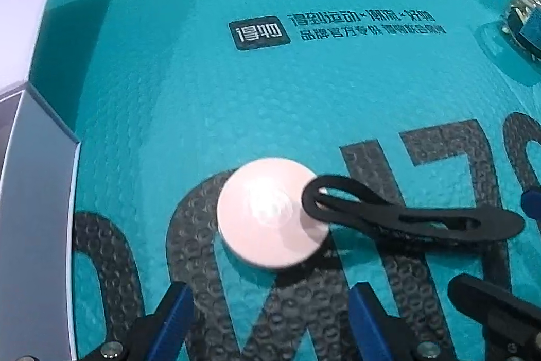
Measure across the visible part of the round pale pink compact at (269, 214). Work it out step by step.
Real size ≈ 4.9 cm
Edges: (256, 160), (283, 268)
Apparent size = sqrt((283 - 256)^2 + (268 - 160)^2) = 111 px
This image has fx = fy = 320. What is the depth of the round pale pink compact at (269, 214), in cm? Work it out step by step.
Distance = focal length * real size / apparent size = 320 * 4.9 / 111 = 14.1 cm
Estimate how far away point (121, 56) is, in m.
0.19
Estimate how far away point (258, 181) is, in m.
0.14
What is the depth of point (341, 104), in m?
0.18
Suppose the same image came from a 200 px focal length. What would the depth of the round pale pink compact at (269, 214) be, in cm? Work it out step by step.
Distance = focal length * real size / apparent size = 200 * 4.9 / 111 = 8.8 cm
